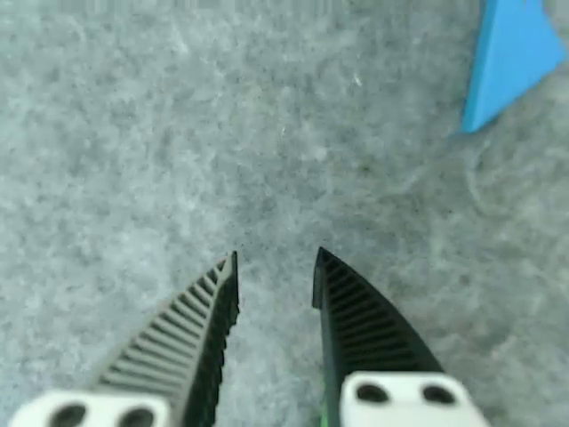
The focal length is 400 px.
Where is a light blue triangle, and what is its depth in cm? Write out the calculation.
Pixel: (511, 62)
Opposite edges: (474, 60), (546, 74)
Span in the image = √((546 - 474)² + (74 - 60)²) = 73 px
True span ≈ 2.0 cm
Depth = focal length × true span / span in the image = 400 × 2.0 / 73 = 11.0 cm
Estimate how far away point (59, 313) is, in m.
0.138
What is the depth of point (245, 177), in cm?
13.0
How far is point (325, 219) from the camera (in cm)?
13.3
